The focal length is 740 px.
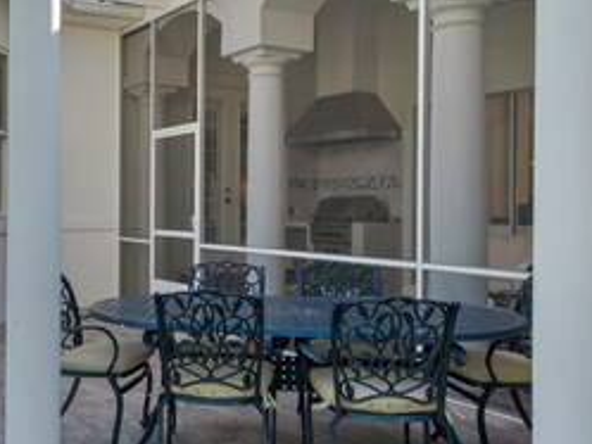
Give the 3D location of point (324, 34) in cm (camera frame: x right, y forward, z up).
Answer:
(31, 917, 231)

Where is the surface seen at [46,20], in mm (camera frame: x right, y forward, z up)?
(-999, 2794, 817)

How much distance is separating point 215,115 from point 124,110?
1.32 meters

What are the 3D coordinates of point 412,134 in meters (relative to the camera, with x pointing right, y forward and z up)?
(1.23, 8.75, 1.01)

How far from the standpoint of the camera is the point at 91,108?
7709 mm

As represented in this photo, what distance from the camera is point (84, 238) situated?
25.4ft

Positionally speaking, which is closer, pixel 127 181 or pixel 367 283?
pixel 367 283

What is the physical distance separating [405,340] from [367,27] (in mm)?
6453

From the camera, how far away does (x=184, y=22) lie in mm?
7402

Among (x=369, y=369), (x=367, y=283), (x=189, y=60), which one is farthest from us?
(x=189, y=60)

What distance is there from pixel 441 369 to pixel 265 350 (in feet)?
2.92

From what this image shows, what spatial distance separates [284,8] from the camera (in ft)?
20.5

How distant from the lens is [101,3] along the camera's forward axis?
719cm

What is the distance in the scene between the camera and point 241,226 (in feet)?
24.3

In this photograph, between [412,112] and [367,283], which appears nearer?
[367,283]

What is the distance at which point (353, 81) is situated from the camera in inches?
355

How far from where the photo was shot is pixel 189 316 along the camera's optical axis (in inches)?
126

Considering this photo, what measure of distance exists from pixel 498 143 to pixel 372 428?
4.79 metres

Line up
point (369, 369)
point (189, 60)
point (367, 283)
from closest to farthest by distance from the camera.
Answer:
point (369, 369)
point (367, 283)
point (189, 60)

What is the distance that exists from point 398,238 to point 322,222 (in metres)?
1.02

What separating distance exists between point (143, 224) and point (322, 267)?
3461mm

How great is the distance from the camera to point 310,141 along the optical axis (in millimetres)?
9232
